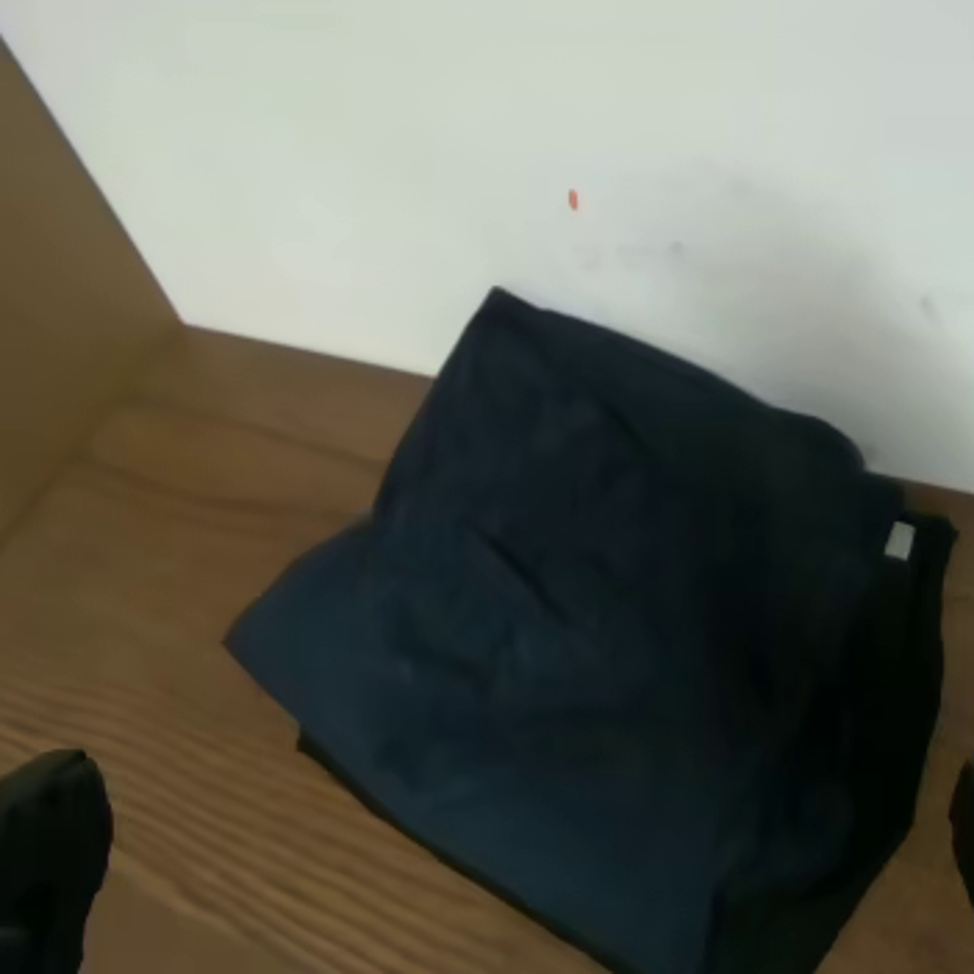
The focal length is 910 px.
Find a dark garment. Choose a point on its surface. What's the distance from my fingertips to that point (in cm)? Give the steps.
Where the fingertips would meet: pixel (524, 794), depth ≈ 9.5 cm
Dark garment: pixel (597, 656), depth ≈ 41.7 cm
Ahead = object depth - fingertip depth = 41.7 - 9.5 = 32.2 cm
Right of the fingertips ≈ 3.1 cm
Down from the fingertips ≈ 5.0 cm
Total distance = sqrt(ahead^2 + right^2 + down^2) = sqrt(32.2^2 + 3.1^2 + 5.0^2) = 32.7 cm
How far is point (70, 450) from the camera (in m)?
0.633
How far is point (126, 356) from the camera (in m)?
0.658
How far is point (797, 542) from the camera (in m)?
0.419
